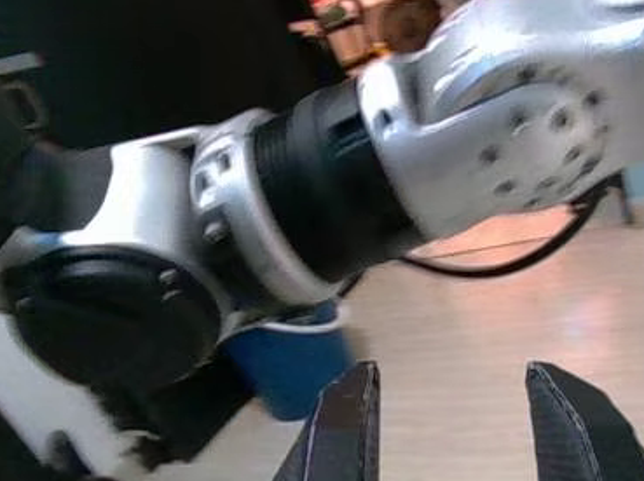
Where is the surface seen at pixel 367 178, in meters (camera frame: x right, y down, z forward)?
(0.013, -0.018, 0.207)

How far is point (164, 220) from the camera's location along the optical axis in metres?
0.223

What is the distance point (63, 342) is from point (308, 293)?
0.079 meters

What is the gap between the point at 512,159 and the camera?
19.7cm

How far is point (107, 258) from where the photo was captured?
21.9 centimetres

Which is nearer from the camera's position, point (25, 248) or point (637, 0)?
point (637, 0)

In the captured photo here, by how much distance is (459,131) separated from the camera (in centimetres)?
19.4

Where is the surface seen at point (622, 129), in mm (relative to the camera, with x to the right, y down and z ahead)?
(83, -31, 193)

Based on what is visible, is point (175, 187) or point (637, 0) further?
point (175, 187)

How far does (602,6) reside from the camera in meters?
0.186

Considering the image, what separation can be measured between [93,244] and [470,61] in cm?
12.1

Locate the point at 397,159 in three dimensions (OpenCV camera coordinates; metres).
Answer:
(0.021, -0.023, 0.202)

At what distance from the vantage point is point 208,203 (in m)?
0.223

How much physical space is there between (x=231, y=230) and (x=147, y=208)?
26mm

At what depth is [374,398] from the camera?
96mm

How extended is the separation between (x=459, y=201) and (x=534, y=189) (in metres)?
0.022

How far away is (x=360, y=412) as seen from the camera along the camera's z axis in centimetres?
8.9

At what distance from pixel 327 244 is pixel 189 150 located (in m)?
0.063

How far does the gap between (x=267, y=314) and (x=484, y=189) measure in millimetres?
85

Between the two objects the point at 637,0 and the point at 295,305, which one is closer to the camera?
the point at 637,0

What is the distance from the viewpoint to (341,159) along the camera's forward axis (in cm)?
20.8
